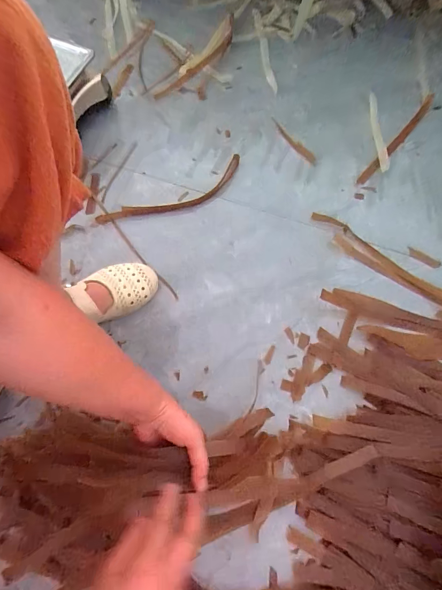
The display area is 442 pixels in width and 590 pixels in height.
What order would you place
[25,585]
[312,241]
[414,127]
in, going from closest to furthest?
[25,585] < [312,241] < [414,127]

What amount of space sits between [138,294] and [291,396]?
0.295 metres

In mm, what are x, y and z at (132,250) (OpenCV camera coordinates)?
(-163, -81, 615)

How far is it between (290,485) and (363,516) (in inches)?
4.18

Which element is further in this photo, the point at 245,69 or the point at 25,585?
the point at 245,69

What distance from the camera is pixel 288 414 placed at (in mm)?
516

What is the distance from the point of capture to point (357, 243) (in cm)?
63.1

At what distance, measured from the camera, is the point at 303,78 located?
2.391 ft

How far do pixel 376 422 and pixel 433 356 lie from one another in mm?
157

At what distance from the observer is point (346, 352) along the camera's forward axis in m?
0.552

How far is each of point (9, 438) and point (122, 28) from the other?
2.947 ft

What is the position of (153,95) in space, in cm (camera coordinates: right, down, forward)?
(-15.3, -45.6, 76.5)

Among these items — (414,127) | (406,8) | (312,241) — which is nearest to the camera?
(312,241)

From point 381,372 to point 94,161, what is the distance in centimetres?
65.9

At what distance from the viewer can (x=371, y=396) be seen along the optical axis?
1.686 ft

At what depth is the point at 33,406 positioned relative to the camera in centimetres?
51.9

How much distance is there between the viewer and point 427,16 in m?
0.824

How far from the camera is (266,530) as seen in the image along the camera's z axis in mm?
467

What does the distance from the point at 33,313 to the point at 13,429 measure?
1.146 feet

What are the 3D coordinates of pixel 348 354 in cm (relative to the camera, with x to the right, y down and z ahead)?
(21.0, 9.8, 55.0)

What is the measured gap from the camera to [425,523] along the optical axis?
1.425ft

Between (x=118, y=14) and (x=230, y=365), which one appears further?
(x=118, y=14)

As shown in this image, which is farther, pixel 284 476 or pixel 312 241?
pixel 312 241
